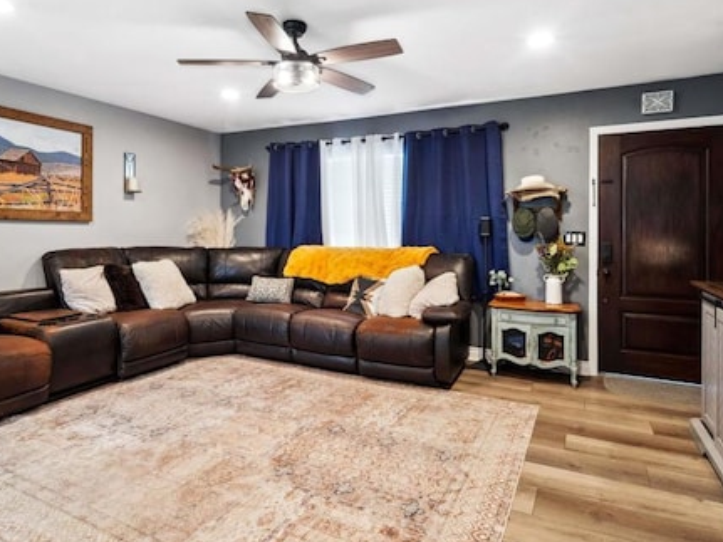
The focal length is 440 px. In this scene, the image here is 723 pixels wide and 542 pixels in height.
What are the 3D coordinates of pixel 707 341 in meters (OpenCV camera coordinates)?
(1.93, 0.38, 2.48)

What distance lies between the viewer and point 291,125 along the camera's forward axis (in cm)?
511

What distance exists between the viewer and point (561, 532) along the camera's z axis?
1857 millimetres

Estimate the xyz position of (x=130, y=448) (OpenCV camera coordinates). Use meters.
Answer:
(-1.27, 0.97, 2.50)

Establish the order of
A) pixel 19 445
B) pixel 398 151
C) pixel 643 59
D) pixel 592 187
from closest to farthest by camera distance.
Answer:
pixel 19 445 < pixel 643 59 < pixel 592 187 < pixel 398 151

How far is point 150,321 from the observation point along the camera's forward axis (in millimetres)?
3701

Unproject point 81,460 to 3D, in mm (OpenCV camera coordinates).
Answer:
(-1452, 973, 2364)

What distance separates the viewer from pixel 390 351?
11.5ft

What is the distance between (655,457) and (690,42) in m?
2.61

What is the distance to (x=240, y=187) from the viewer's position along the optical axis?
5.34 meters

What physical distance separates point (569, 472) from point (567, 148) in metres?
2.77

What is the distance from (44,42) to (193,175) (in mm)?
2484

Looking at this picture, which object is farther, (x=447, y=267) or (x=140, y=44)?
(x=447, y=267)

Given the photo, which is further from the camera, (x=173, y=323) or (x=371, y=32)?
(x=173, y=323)

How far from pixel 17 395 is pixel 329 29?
3.00m

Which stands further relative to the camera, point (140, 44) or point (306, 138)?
point (306, 138)

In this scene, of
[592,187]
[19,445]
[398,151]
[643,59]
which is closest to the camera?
[19,445]

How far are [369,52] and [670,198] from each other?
2849 millimetres

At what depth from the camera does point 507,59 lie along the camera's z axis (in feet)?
10.2

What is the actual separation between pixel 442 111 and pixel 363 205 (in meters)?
1.27

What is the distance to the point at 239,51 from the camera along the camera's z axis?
2.98m

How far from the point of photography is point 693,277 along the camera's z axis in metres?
3.53

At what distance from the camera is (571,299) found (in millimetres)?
3961
